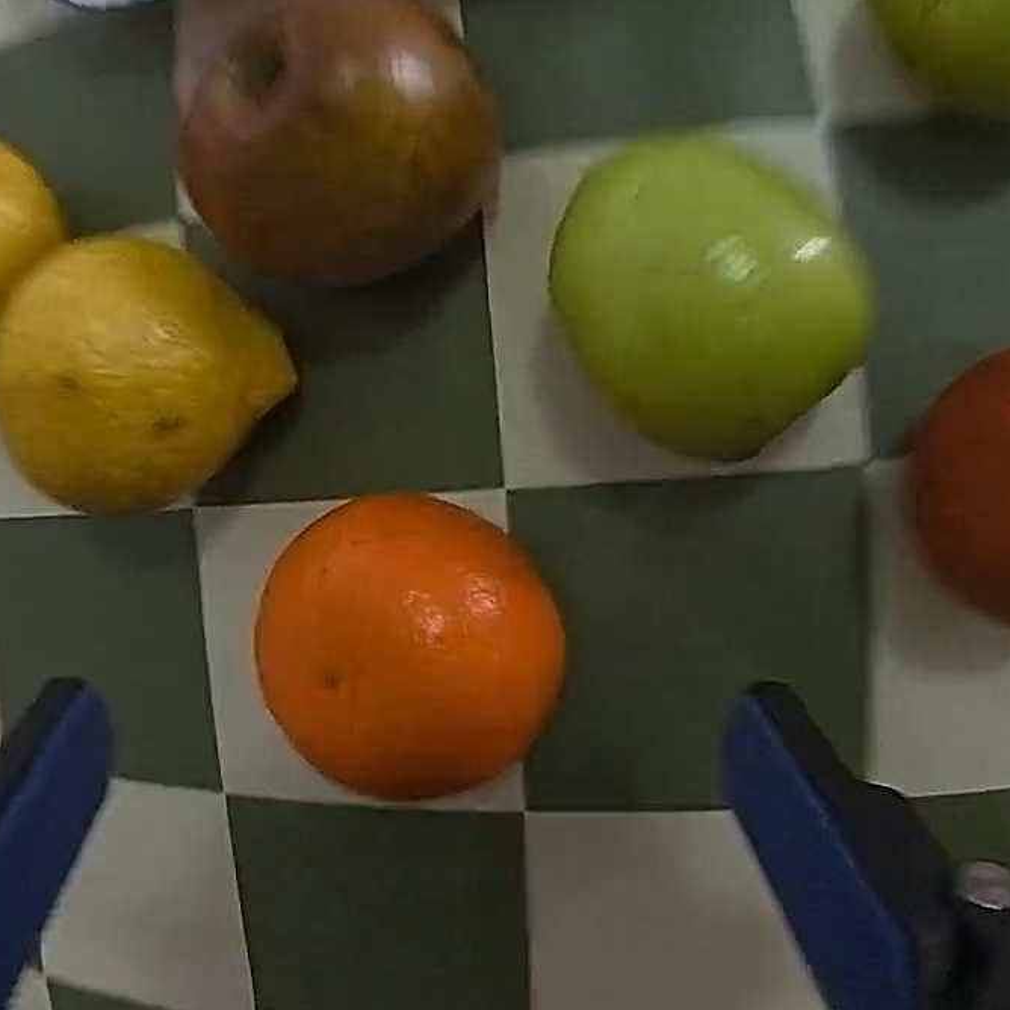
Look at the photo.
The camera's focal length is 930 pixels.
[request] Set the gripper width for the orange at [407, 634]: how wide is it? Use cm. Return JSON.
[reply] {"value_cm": 5.7}
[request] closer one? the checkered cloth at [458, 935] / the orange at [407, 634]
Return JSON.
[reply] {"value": "orange"}
